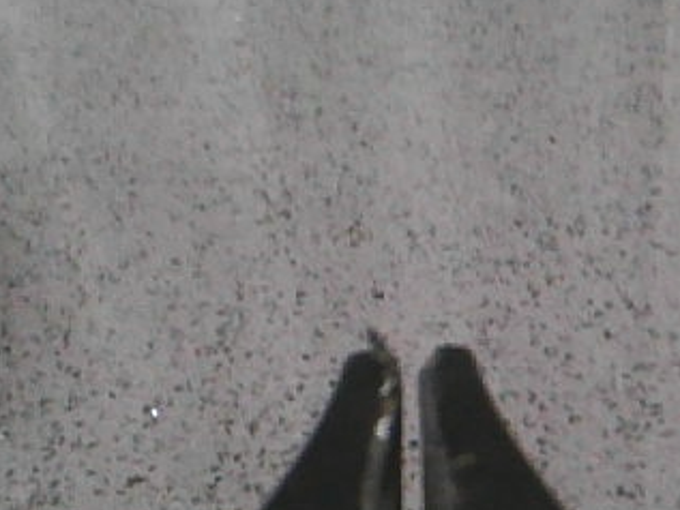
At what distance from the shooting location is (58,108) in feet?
1.231

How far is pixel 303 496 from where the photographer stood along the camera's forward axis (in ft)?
0.284

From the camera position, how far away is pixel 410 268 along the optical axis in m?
0.282

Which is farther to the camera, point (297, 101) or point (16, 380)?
point (297, 101)

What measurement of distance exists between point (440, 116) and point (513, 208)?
56 millimetres

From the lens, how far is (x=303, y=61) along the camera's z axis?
15.06 inches

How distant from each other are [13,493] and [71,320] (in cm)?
5.5

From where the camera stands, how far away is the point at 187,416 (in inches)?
9.88

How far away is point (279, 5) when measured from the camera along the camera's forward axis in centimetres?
42.4

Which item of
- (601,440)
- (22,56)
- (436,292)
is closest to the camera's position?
(601,440)

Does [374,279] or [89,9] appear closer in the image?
[374,279]

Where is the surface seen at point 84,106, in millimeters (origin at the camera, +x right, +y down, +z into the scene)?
(-90, -53, 374)

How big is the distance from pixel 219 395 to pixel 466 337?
0.061 metres

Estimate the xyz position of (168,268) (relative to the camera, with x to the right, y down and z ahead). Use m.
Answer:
(-0.047, 0.004, 0.295)

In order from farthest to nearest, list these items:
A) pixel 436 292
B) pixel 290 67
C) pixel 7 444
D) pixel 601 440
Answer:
pixel 290 67
pixel 436 292
pixel 7 444
pixel 601 440

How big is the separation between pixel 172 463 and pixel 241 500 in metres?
0.020

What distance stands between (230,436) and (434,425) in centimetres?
15.5

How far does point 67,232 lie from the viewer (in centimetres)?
31.4

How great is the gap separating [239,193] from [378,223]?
0.047 metres

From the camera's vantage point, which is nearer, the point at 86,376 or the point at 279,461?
the point at 279,461

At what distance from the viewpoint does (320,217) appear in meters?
0.305

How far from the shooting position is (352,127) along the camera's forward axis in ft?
1.124

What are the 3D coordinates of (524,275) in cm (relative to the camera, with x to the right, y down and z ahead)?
(4.8, 0.5, 27.5)
